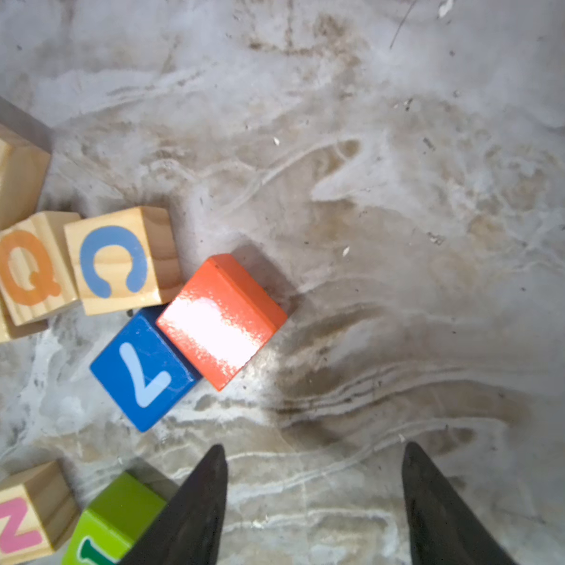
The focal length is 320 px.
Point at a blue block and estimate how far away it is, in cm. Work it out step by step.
Position in the image: (141, 367)
Edge pixels: (120, 331), (178, 400)
Size in the image = √((178 - 120)² + (400 - 331)²) = 90 px
Actual size ≈ 2.8 cm
Depth = focal length · actual size / size in the image = 320 · 2.8 / 90 = 10.0 cm
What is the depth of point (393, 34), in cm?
9.3
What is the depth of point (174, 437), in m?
0.123
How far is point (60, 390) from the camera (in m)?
0.130
